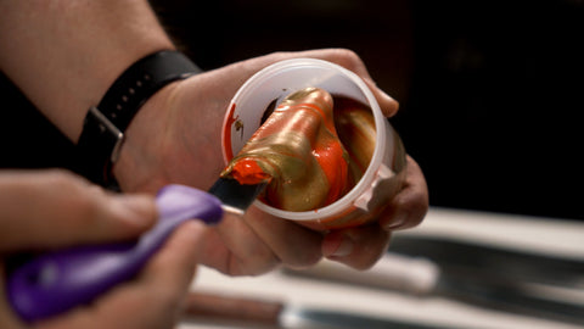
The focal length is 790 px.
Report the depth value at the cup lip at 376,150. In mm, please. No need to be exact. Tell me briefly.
370mm.
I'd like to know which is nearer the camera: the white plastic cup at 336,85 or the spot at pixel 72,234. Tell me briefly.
The nearer one is the spot at pixel 72,234.
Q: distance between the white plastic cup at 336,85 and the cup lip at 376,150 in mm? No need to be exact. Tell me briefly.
Looks like 55mm.
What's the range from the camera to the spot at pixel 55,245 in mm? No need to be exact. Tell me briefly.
Roughly 258mm from the viewpoint.
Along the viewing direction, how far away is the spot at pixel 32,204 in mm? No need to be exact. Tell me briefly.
Roughly 253mm.
